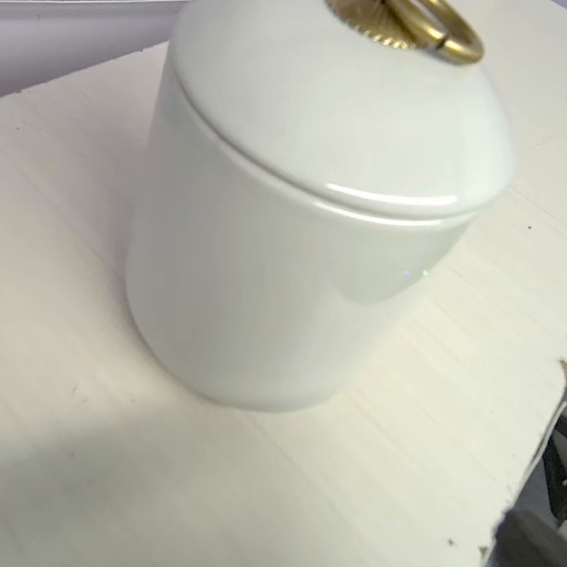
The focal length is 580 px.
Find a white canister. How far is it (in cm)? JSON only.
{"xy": [331, 134], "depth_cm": 9.8}
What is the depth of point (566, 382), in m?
0.18
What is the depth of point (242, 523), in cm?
13.3
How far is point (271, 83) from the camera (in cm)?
10.1
